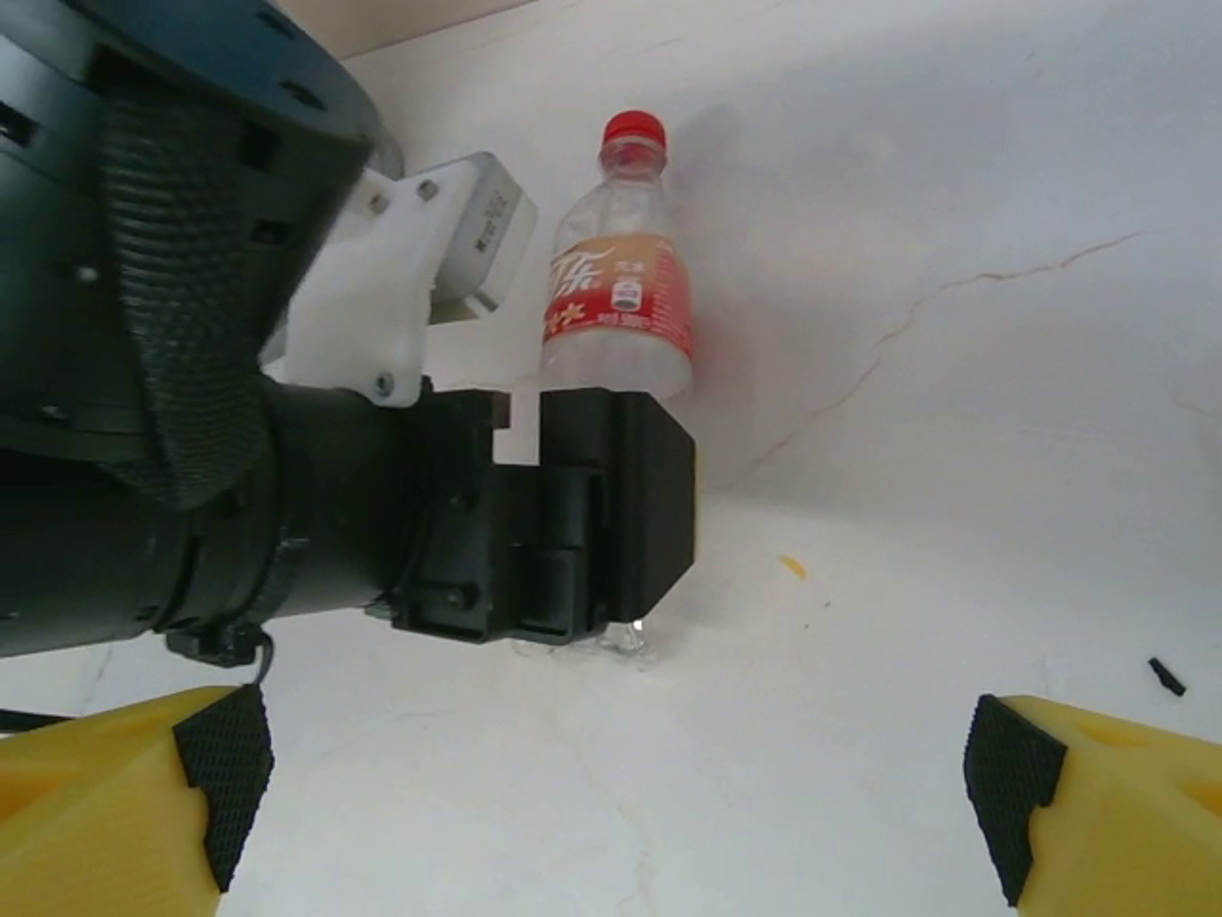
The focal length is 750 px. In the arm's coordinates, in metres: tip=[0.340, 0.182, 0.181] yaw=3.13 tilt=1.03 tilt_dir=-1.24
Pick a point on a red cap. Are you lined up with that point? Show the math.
Red cap: pixel (632, 127)
Where the gripper would land if it went straight down: (882, 794)
Offset right in the image: about -0.059 m
Offset up in the image: about 0.276 m
Image right, in the arm's axes = (cos(yaw), sin(yaw)) = (cos(3.13), sin(3.13)) = (-1.000, 0.012)
Image up, in the arm's axes = (-sin(yaw), cos(yaw)) = (-0.012, -1.000)
Move = offset right * image right + offset up * image up = -0.059 * (-1.000, 0.012) + 0.276 * (-0.012, -1.000) = (0.056, -0.277) m
Target = tip + move = (0.340, 0.182) + (0.056, -0.277) = (0.396, -0.095) m
Length of the move = sqrt(0.056^2 + (-0.277)^2) = 0.283 m
Lined up (within 0.02 m)? 0.283 >= 0.02, so no
